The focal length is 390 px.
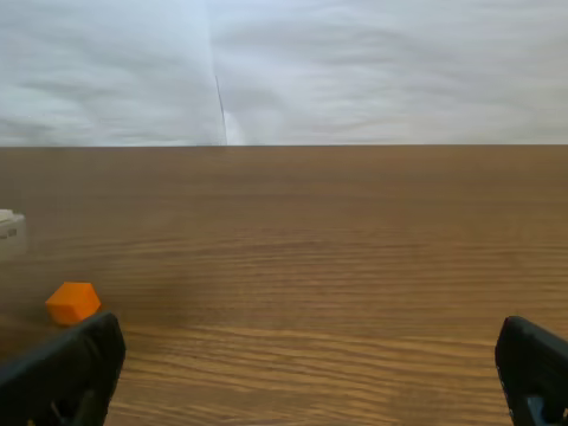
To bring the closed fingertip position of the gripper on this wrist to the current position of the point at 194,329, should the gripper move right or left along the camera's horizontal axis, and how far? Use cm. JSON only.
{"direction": "left", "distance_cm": 8.2}

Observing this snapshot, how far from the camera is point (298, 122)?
622 mm

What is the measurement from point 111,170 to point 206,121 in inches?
6.59

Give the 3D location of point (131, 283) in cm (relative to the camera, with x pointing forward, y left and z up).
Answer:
(39.1, 14.9, -7.0)

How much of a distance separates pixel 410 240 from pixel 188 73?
1.403 ft

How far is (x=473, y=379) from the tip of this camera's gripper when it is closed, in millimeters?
226

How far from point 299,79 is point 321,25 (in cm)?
8.1

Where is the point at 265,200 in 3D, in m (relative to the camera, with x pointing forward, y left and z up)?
(0.505, 0.023, 0.016)

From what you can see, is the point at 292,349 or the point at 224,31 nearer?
the point at 292,349

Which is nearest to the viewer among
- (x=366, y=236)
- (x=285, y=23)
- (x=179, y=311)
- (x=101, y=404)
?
(x=101, y=404)

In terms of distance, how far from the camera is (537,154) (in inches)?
21.54

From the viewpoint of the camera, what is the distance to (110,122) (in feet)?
2.248

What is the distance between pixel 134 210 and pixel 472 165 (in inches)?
18.40

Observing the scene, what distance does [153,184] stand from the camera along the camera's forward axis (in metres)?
0.571

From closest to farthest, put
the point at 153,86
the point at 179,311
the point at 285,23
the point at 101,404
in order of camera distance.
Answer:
the point at 101,404, the point at 179,311, the point at 285,23, the point at 153,86

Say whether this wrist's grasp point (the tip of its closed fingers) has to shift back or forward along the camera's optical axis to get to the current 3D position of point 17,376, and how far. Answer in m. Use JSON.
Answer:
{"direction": "back", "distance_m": 0.028}

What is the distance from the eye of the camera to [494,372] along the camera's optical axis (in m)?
0.267

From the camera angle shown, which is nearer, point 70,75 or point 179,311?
point 179,311

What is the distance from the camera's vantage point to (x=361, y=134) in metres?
0.615

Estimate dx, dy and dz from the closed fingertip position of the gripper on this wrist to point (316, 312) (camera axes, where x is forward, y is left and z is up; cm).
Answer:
(23.4, -2.2, -5.5)

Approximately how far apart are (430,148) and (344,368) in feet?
1.381

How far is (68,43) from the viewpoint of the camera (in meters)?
0.624

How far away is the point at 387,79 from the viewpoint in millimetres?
563

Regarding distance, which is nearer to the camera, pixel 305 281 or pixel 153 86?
pixel 305 281

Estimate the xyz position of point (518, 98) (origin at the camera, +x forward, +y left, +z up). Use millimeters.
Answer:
(542, -342, 166)

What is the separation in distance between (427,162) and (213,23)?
1.215 ft

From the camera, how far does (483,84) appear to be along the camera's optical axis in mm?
542
